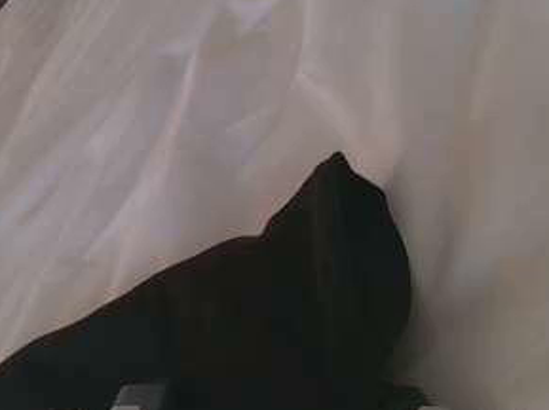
Input: What depth does the camera see the spot at (95, 205) at? Answer in cm. No need to be exact.
Output: around 40 cm
Input: What's the camera's distance to the spot at (397, 166)? Answer in cm. No need to be exact.
Output: around 24 cm
Input: Which is nearer to the camera, would you say: the spot at (460, 289) or the spot at (54, 312)?
Output: the spot at (460, 289)
Input: how far is the spot at (548, 194) from the spot at (397, 166) in real life
Answer in cm. No need to be exact.
Output: around 6 cm
